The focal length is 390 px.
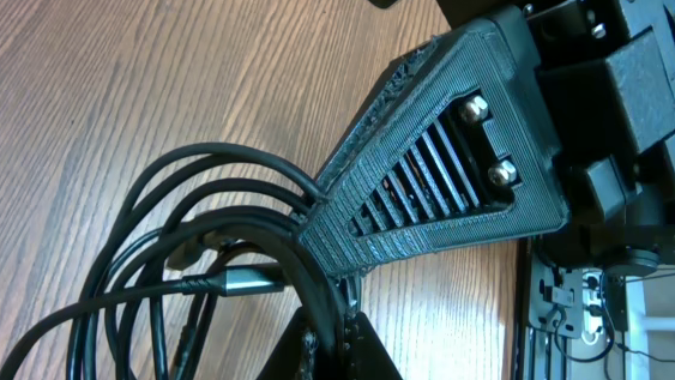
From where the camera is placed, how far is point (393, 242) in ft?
0.373

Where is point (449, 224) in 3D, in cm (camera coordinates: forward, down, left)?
(11.4, 1.0, -3.3)

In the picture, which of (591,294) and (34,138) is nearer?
(34,138)

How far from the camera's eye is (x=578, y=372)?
138.0cm

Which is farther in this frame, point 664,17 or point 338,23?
point 338,23

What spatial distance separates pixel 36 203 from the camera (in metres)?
0.343

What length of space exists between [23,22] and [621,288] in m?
1.848

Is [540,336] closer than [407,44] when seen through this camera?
Yes

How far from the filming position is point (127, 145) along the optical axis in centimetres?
37.9

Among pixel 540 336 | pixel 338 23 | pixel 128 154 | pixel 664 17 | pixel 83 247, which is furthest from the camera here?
pixel 338 23

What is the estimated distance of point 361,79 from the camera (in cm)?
47.4

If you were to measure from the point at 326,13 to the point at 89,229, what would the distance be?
0.361 metres

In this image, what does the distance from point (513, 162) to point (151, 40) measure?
424mm

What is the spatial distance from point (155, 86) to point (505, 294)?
446mm

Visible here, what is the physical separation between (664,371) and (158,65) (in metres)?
1.873

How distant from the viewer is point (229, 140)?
1.336 ft

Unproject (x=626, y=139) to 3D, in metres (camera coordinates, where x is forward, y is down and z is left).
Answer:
(0.099, -0.013, -0.074)

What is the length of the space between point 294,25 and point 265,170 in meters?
0.191

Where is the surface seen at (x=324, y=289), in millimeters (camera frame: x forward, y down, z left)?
(93, 24, 3)

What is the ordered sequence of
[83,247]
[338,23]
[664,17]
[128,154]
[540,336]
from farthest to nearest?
[338,23] > [540,336] > [128,154] > [83,247] > [664,17]

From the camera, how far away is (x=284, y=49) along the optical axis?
1.501 ft

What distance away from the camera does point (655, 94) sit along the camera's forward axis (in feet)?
0.313

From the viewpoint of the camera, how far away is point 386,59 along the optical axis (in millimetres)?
495
